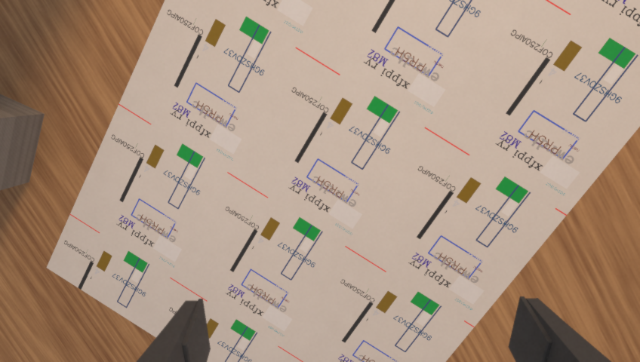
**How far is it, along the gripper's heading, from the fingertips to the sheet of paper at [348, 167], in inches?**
4.0 inches

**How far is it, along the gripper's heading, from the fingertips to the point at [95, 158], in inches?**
4.8 inches

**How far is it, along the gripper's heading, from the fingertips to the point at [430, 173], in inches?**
3.8 inches

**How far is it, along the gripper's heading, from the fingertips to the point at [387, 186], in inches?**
3.8 inches

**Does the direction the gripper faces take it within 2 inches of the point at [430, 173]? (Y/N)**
Y

